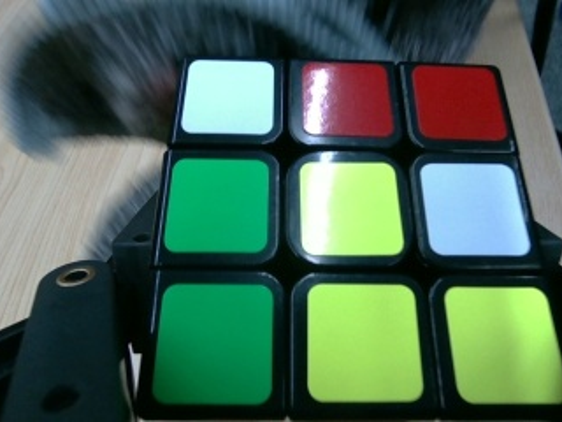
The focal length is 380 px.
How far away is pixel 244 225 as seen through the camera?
0.07m

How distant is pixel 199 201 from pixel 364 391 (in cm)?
4.4

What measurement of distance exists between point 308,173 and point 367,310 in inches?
1.10

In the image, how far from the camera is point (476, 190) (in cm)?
7.3

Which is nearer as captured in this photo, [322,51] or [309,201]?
[309,201]

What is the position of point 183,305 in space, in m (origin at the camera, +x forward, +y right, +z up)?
(0.067, -0.017, -0.016)

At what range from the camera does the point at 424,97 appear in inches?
3.13

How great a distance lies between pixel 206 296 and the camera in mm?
68

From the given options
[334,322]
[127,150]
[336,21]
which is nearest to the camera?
[334,322]

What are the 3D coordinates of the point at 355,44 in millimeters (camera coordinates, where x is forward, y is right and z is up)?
(102, 20, 45)

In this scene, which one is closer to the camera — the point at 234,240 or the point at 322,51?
the point at 234,240

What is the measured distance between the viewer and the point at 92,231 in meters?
0.23

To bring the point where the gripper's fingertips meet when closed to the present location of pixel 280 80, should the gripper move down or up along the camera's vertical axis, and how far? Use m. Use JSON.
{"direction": "up", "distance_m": 0.030}

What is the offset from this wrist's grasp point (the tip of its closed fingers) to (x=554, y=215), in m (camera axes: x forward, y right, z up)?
(0.060, 0.113, 0.000)

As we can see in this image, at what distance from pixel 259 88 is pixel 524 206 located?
5.7cm

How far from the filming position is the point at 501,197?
7.2cm

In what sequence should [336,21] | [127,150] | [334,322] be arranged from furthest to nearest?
1. [127,150]
2. [336,21]
3. [334,322]

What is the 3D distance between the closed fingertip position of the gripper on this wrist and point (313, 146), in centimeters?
3.8

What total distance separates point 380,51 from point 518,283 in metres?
0.07

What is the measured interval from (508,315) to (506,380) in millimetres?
11

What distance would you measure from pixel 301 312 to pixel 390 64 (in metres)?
0.06

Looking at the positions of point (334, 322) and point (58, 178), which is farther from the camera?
point (58, 178)

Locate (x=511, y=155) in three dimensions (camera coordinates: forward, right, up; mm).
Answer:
(75, 46, 11)

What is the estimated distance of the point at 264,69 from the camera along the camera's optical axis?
0.08 metres

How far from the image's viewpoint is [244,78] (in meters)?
0.08

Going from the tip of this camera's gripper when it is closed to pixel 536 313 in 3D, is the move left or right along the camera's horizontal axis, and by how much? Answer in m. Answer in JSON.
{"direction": "right", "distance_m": 0.031}

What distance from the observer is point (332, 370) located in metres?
0.06
